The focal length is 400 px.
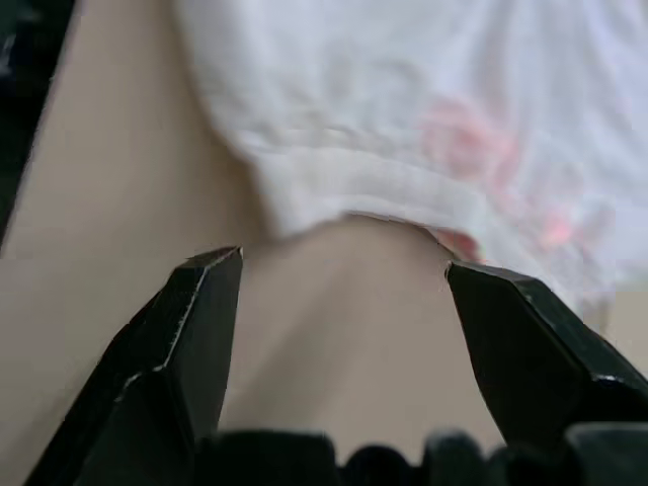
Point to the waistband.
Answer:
(385, 197)

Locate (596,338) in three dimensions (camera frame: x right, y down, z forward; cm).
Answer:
(4.4, 1.6, 6.2)

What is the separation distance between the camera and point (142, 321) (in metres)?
0.063

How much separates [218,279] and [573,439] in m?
0.063

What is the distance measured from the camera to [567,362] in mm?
60

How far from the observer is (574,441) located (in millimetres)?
52

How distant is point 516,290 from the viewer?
71mm

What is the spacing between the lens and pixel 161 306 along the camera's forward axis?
0.065m

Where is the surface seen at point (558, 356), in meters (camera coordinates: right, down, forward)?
(0.037, 0.018, 0.061)

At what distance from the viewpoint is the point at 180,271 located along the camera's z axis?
0.074 meters

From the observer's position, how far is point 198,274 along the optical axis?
7.2 centimetres

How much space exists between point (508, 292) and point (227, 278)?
2.22 inches

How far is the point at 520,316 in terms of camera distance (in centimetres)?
6.9

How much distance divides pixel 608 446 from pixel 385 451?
2.9 cm
